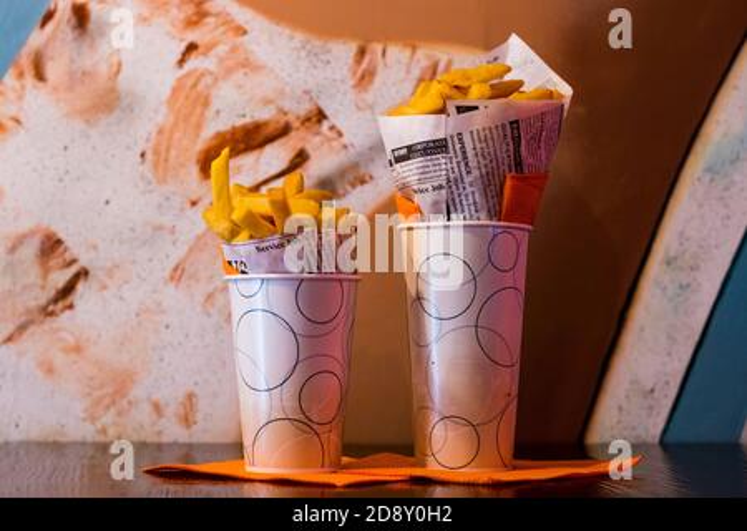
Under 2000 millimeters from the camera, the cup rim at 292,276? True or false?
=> True.
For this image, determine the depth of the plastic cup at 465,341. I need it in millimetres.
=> 1102
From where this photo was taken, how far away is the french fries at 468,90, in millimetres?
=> 1114
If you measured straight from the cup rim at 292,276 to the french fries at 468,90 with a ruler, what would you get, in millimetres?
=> 175
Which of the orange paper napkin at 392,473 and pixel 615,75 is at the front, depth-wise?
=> orange paper napkin at 392,473
